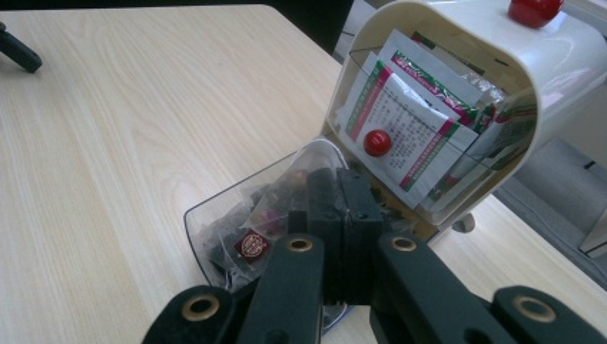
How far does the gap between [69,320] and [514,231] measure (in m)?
0.448

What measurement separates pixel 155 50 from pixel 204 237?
334 millimetres

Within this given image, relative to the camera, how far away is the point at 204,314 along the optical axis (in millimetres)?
56

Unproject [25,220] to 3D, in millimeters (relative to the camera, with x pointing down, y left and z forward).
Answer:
(39, 224, 249)

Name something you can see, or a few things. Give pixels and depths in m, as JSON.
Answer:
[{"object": "dark sachets", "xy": [246, 242], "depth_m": 0.204}]

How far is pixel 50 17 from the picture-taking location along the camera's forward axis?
43.3 cm

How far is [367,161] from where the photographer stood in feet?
0.726

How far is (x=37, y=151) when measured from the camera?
0.295m

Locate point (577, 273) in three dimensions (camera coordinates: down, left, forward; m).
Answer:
(0.116, -0.315, 0.355)

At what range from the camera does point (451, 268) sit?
0.316 meters

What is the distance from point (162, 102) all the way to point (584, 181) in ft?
7.062

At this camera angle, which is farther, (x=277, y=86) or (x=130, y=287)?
(x=277, y=86)

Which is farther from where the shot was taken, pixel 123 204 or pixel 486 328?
pixel 123 204

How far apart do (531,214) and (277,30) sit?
4.835 ft

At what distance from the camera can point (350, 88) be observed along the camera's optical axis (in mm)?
218

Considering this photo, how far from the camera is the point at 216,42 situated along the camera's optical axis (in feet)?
1.594

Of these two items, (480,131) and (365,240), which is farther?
(480,131)

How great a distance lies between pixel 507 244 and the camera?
0.357m
